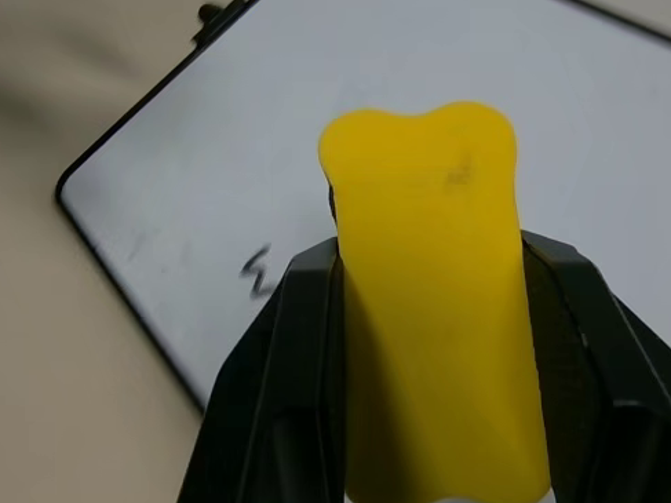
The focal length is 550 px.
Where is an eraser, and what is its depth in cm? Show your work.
Position in the image: (434, 303)
Edge pixels: (415, 115), (451, 496)
Apparent size = sqrt((451 - 415)**2 + (496 - 115)**2) = 383 px
Real size ~ 6.4 cm
Depth = focal length * real size / apparent size = 550 * 6.4 / 383 = 9.2 cm
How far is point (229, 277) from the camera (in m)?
0.182
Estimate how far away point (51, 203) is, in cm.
21.2
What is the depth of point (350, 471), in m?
0.082
